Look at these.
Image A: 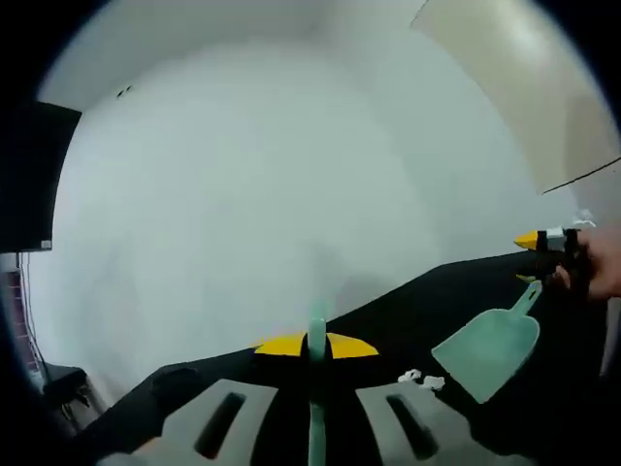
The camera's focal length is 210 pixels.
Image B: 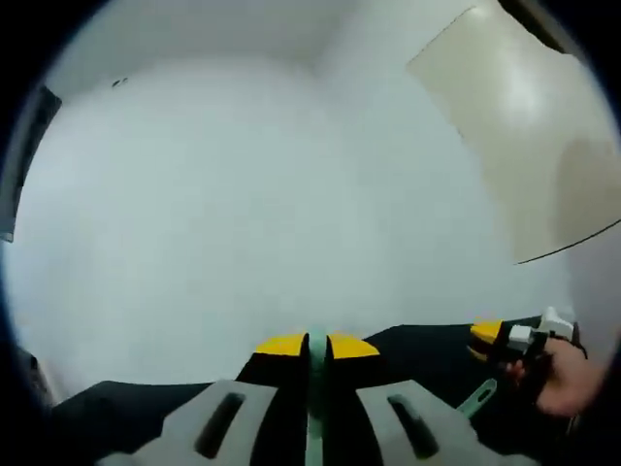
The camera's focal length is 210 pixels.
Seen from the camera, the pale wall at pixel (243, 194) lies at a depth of 668 mm.
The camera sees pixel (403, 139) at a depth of 628 mm.
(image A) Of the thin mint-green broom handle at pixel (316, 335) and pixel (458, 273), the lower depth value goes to the thin mint-green broom handle at pixel (316, 335).
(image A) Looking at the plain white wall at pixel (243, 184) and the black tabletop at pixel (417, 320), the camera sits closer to the black tabletop.
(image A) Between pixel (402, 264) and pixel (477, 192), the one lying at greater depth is pixel (402, 264).
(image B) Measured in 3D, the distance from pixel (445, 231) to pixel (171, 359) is 942 mm.
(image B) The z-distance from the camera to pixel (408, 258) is 692 mm.
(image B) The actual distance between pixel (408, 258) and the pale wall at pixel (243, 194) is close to 632 mm.
